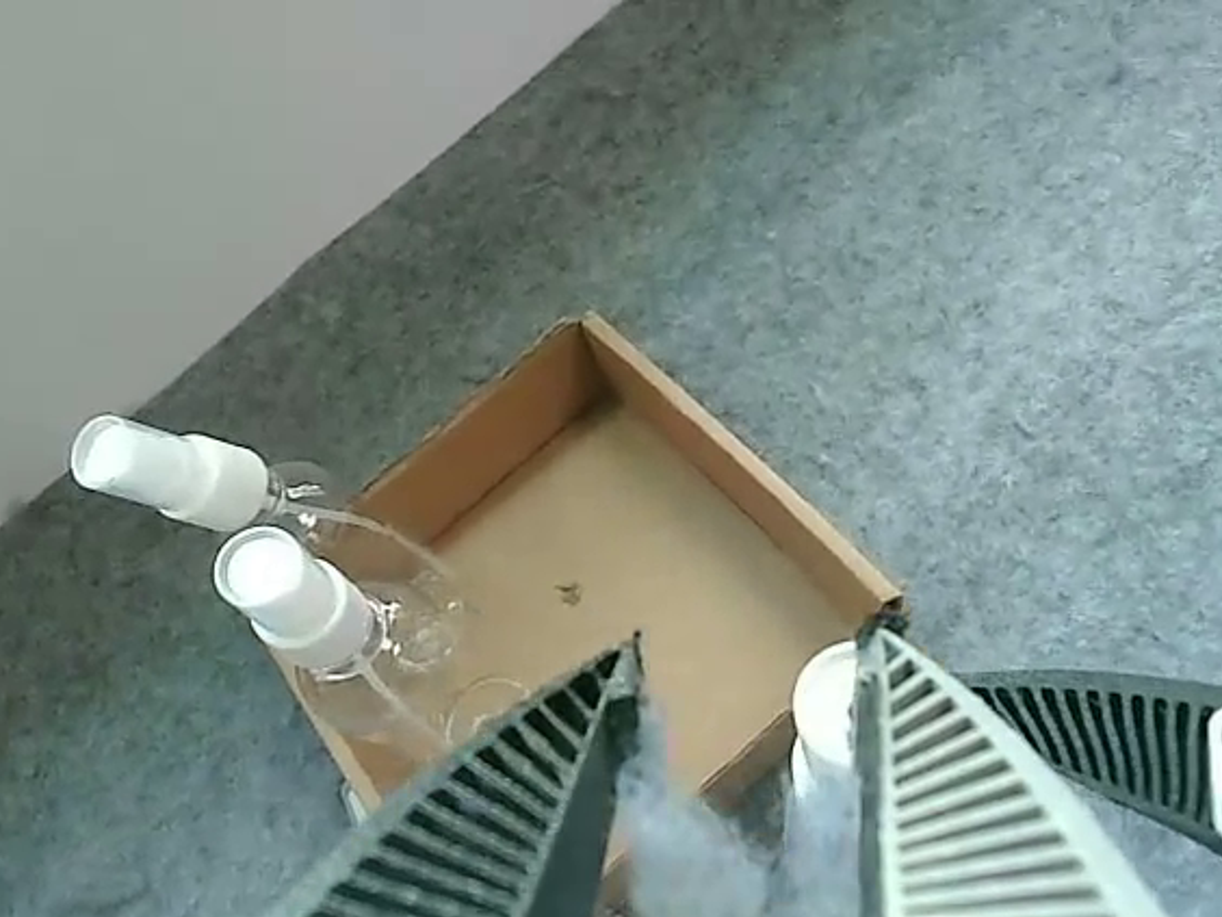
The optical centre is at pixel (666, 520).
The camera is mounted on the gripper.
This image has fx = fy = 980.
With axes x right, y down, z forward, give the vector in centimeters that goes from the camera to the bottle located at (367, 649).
(-7.1, 3.1, 23.4)
